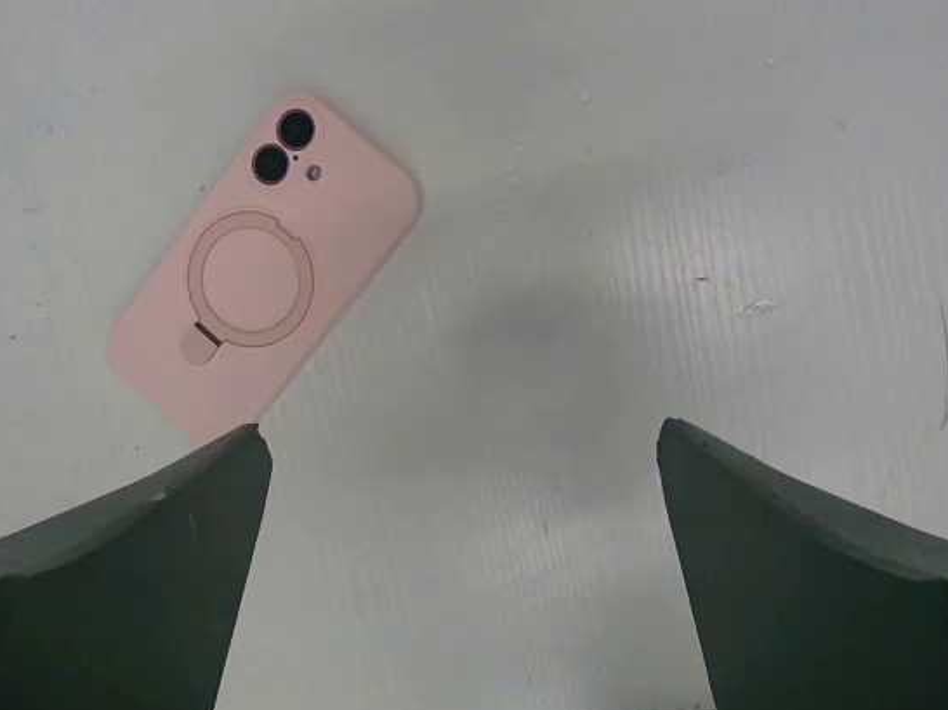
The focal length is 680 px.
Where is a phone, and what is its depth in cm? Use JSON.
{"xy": [311, 209], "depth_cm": 27.4}
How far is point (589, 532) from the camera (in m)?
0.284
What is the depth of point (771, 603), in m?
0.096
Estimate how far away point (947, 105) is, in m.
0.245
